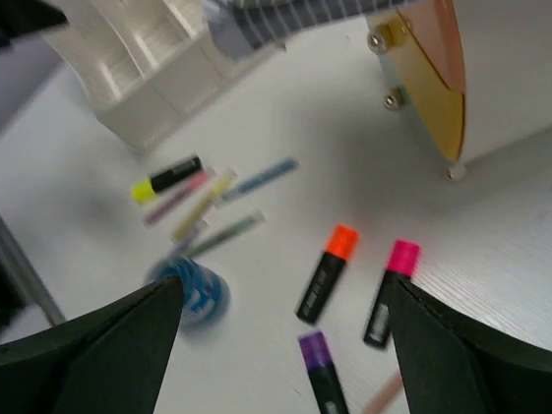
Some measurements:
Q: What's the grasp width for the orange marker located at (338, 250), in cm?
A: around 2.4 centimeters
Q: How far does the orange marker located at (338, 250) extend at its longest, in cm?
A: around 10.6 centimeters
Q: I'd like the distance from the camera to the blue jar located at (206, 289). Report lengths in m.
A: around 0.398 meters
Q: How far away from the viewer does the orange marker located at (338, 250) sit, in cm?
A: around 39.8 centimeters
